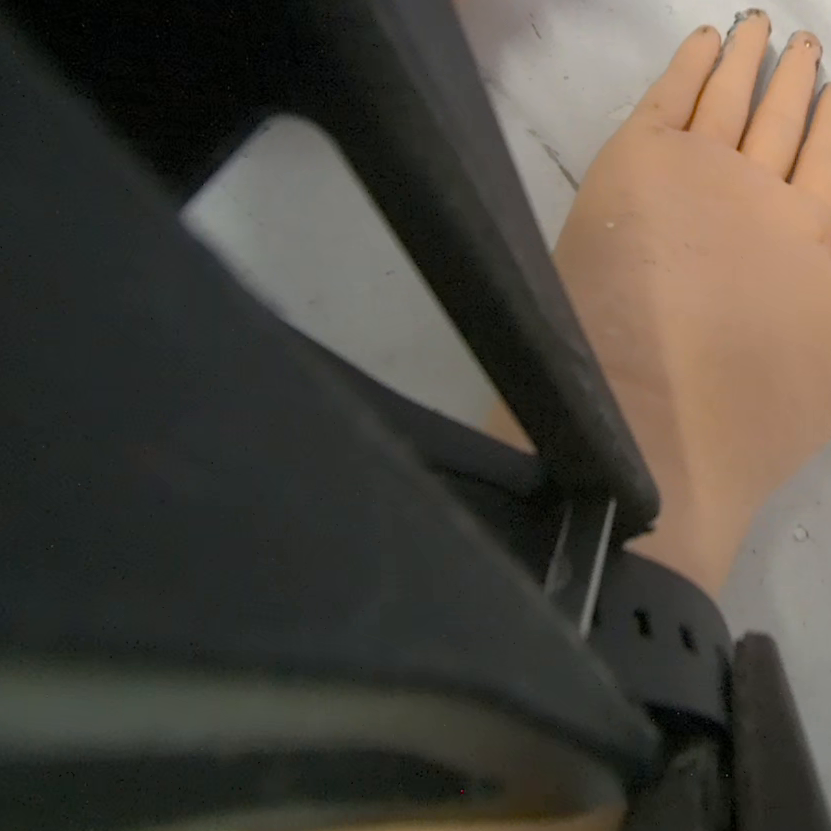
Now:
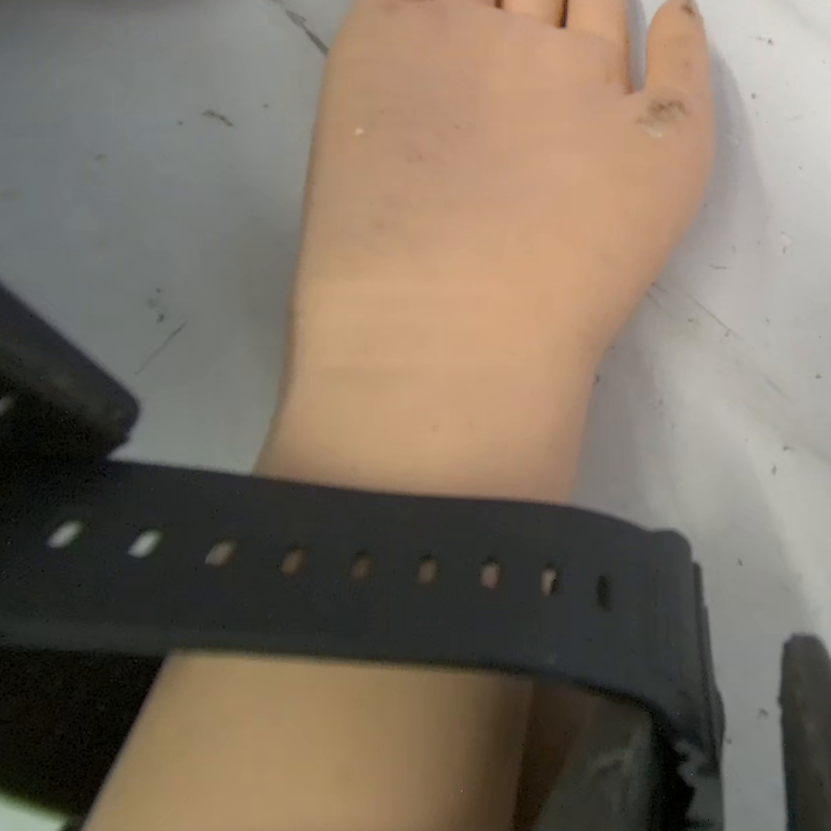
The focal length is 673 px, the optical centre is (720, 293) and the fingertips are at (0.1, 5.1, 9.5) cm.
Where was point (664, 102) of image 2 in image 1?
out of view
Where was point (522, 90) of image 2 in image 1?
[750, 228]
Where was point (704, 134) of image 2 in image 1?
out of view
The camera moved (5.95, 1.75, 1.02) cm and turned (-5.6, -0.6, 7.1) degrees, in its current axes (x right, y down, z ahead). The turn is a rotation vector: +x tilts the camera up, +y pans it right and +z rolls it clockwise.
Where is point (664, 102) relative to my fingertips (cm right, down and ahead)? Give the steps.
Same point in image 1: out of view, so can't triangulate
Estimated depth ≈ 16.5 cm
Right of the camera ≈ -1.4 cm
Down from the camera ≈ -4.4 cm
Offset = (right, down, depth) − fingertips = (-1.4, -4.4, 16.5) − (0.1, 5.1, 9.5) = (-1.5, -9.5, 7.0) cm
Between the fingers? no
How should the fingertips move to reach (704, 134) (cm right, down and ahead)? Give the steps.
Same point in image 1: out of view, so can't triangulate
Estimated depth ≈ 16.7 cm
Right of the camera ≈ -0.4 cm
Down from the camera ≈ -3.7 cm
Offset = (right, down, depth) − fingertips = (-0.4, -3.7, 16.7) − (0.1, 5.1, 9.5) = (-0.5, -8.8, 7.2) cm
Between the fingers? no
